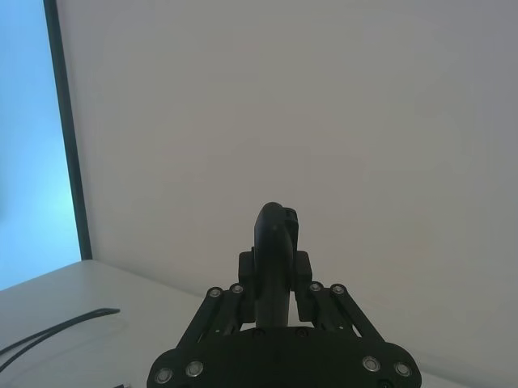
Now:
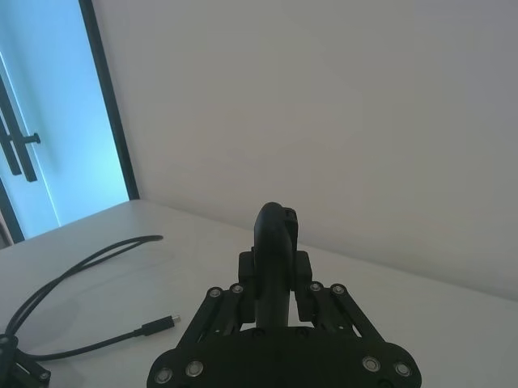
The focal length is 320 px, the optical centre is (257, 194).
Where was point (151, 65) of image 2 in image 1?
[120, 143]
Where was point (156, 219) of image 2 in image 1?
[109, 284]
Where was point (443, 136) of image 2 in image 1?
[351, 239]
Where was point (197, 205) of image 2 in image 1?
[150, 271]
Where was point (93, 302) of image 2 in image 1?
[44, 376]
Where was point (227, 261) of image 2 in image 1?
[176, 333]
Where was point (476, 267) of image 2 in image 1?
hidden
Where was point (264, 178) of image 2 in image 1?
[214, 254]
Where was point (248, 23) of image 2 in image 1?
[208, 128]
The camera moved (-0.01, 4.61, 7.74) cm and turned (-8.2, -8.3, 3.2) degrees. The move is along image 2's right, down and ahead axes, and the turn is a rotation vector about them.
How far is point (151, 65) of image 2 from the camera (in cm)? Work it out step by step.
In image 1: (120, 143)
Lens distortion: small
With the camera's turn undone = (120, 143) rotated by (8.2, 8.3, -3.2) degrees = (165, 105)
Disparity in y = 105 - 65 = 40 px
Pixels from centre = 105 - 194 = -89 px
Depth = (focal length * move down - pixels from centre * move ahead) / disparity = (320 * 4.61 - (-89) * 7.74) / 40 = (1475.2 - (-688.86)) / 40 = 2164.06 / 40 = 54.1 cm
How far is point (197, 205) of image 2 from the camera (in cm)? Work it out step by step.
In image 1: (150, 271)
Lens distortion: small
With the camera's turn undone = (150, 271) rotated by (8.2, 8.3, -3.2) degrees = (204, 226)
Disparity in y = 226 - 205 = 21 px
Pixels from centre = 226 - 194 = 32 px
Depth = (focal length * move down - pixels from centre * move ahead) / disparity = (320 * 4.61 - 32 * 7.74) / 21 = (1475.2 - 247.68) / 21 = 1227.52 / 21 = 58.5 cm
